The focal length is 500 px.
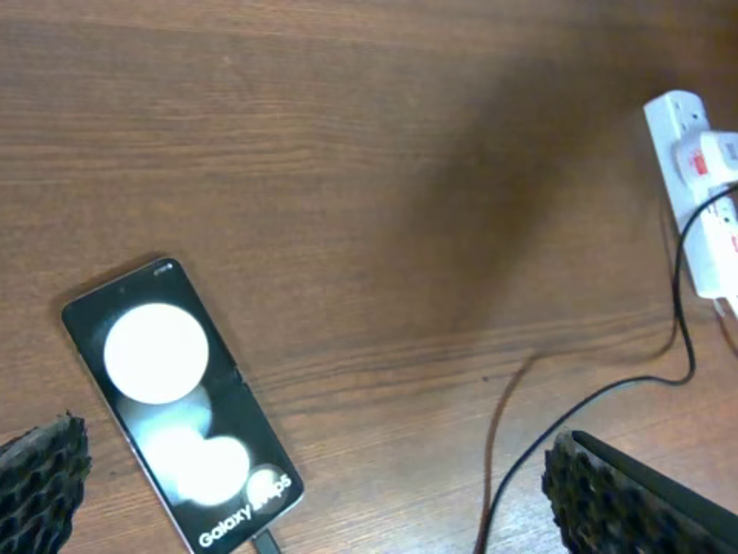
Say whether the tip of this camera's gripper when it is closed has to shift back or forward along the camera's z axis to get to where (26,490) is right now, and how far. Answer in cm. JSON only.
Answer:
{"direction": "back", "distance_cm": 2.2}

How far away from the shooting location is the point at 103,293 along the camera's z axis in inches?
10.52

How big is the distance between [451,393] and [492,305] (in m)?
0.079

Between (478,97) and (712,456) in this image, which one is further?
(712,456)

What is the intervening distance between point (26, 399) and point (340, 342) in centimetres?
18.3

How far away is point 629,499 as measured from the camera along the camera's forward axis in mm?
79

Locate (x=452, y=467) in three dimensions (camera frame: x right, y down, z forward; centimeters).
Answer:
(5.7, 13.1, 35.0)

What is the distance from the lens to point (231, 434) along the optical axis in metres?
0.283

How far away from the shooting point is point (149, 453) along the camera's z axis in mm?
262

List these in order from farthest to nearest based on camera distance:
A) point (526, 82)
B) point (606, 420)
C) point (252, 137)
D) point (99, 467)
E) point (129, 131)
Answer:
point (526, 82), point (606, 420), point (252, 137), point (129, 131), point (99, 467)

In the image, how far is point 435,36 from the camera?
43.0cm

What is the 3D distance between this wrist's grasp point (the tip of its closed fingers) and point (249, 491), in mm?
215

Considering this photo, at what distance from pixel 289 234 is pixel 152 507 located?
18.1cm

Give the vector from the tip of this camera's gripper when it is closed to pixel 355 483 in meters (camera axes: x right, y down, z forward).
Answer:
(0.000, 0.098, 0.222)

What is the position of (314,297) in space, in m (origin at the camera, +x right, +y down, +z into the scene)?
(-0.037, 0.014, 0.331)

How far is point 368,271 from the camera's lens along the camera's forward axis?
353 mm

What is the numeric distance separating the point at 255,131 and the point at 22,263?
166 mm

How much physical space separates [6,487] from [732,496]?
57.9 centimetres

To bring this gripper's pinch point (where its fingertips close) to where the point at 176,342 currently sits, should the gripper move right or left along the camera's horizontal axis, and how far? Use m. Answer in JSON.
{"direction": "left", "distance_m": 0.102}

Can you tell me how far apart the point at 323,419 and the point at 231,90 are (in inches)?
9.02

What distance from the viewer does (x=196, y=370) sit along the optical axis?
0.281m

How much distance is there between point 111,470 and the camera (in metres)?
0.257

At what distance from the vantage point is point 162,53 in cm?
31.9

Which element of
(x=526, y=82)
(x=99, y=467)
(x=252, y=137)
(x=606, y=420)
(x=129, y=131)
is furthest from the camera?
(x=526, y=82)

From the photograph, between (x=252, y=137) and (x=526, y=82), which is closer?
(x=252, y=137)

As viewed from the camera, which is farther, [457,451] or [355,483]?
[457,451]

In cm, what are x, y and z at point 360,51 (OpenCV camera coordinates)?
(-0.7, -17.6, 39.1)
